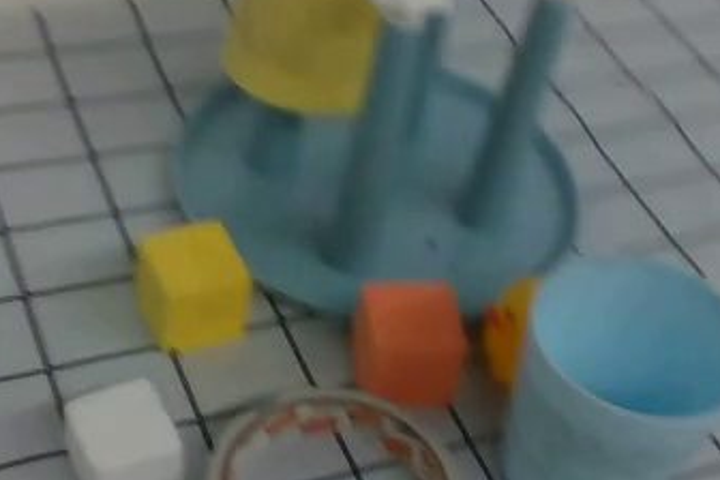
What does the orange block located at (410, 328) measure across (centimetres)?
Answer:
4.6
Could you work out the distance between the orange block located at (410, 328) and the small yellow toy located at (189, 268) (centimetres)?
Answer:
8.9
The orange block located at (410, 328) is how far from the camera (centimetres)?
Answer:
49.6
